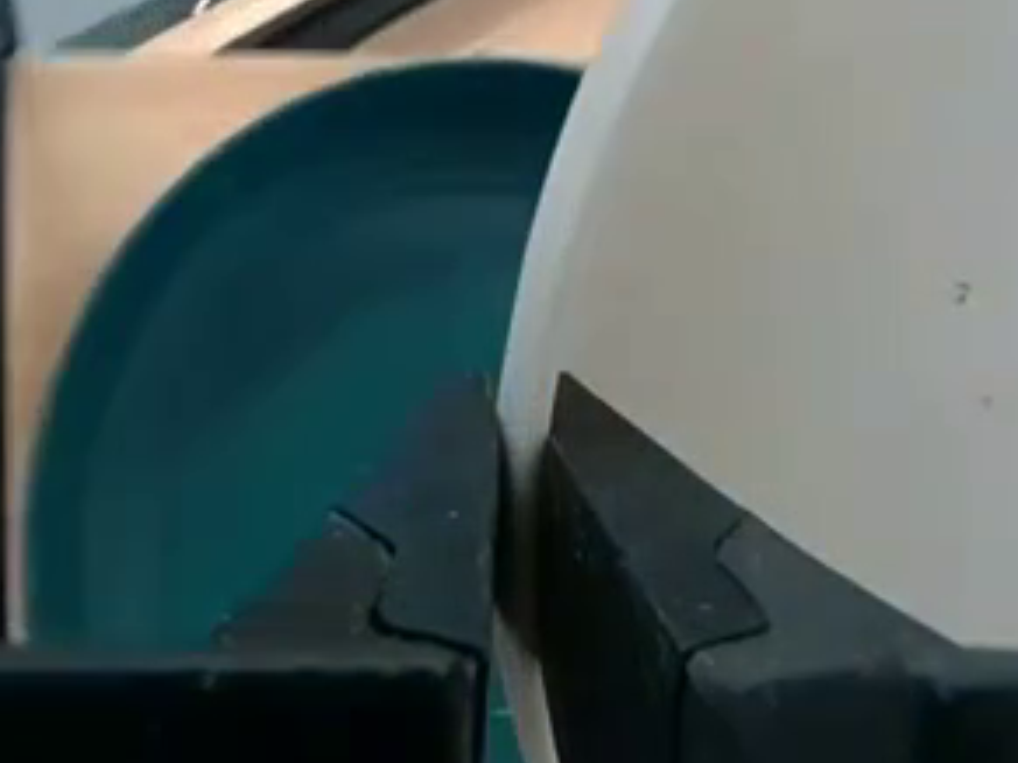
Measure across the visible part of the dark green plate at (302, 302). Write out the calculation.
True size ≈ 14.6 cm
Edge pixels: (25, 559), (570, 72)
Size in the image = sqrt((570 - 25)^2 + (559 - 72)^2) = 731 px
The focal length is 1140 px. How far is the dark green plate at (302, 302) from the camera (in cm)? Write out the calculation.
Distance from the camera = focal length * true size / size in the image = 1140 * 14.6 / 731 = 22.8 cm
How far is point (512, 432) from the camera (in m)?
0.090
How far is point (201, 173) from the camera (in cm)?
21.9
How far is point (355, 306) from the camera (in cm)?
23.7
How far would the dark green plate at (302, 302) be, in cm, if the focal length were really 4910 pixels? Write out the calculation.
Distance from the camera = focal length * true size / size in the image = 4910 * 14.6 / 731 = 98.1 cm
